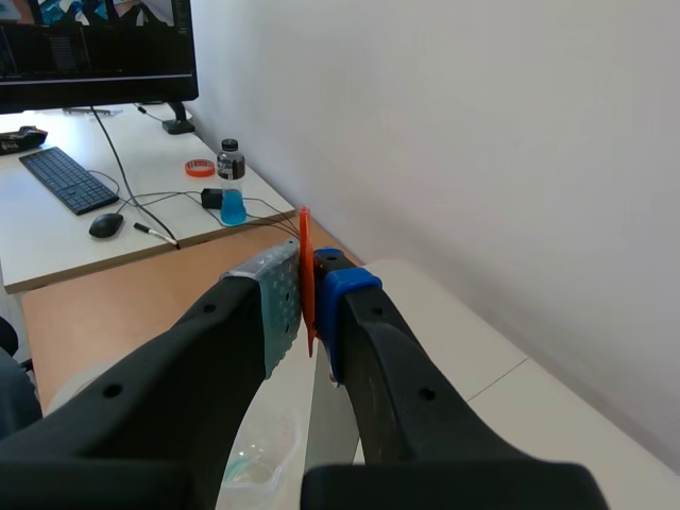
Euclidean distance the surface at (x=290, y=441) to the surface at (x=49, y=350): 577 millimetres
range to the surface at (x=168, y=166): 1341 millimetres
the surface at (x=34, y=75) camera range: 1118 millimetres
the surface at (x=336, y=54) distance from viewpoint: 909 millimetres
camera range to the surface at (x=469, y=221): 760 millimetres
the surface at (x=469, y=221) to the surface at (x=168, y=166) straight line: 1014 millimetres
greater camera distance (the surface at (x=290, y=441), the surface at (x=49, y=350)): The surface at (x=49, y=350)
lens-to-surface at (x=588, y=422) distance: 506 millimetres
